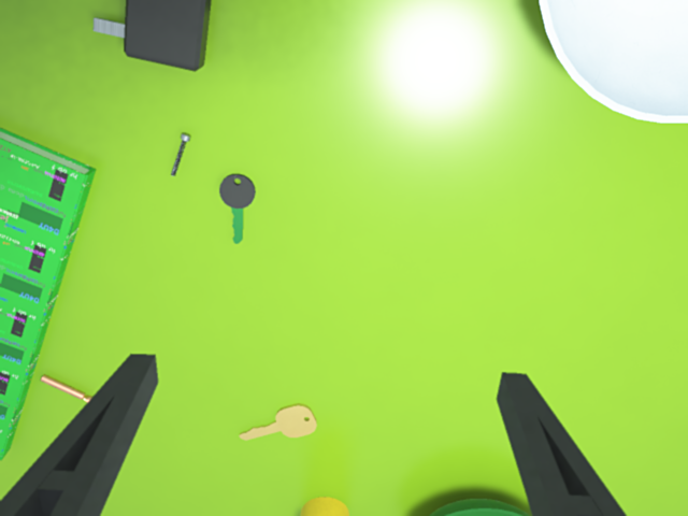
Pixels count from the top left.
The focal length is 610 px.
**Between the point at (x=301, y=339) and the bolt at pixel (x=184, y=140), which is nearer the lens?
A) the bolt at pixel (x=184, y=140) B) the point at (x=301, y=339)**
A

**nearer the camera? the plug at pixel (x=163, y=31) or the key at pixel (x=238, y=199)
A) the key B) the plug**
B

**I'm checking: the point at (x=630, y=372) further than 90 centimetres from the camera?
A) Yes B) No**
B

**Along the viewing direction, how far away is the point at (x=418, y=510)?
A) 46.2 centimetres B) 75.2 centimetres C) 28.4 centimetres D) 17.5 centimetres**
A

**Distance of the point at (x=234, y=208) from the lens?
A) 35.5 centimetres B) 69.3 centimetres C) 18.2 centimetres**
A

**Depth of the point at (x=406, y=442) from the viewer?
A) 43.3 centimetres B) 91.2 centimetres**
A

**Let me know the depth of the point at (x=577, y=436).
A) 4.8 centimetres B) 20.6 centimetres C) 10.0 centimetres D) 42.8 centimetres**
D

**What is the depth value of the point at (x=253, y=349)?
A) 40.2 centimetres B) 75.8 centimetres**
A

